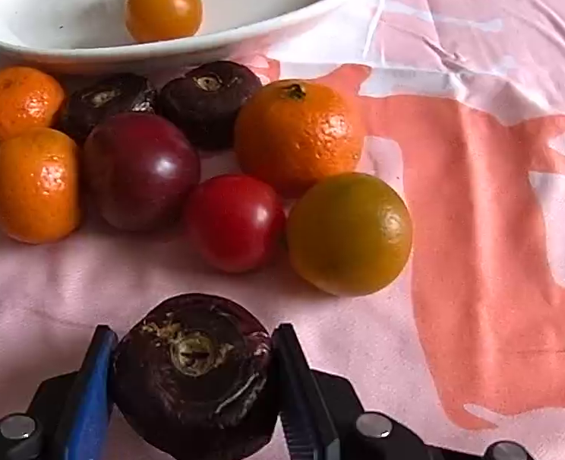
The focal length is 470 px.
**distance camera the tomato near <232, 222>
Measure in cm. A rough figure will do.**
13 cm

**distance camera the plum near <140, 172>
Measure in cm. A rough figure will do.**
14 cm

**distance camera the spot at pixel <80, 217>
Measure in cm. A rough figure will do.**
15 cm

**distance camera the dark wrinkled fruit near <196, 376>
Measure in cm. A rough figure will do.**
10 cm

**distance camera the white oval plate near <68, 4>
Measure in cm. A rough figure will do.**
25 cm

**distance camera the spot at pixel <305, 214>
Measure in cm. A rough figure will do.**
13 cm

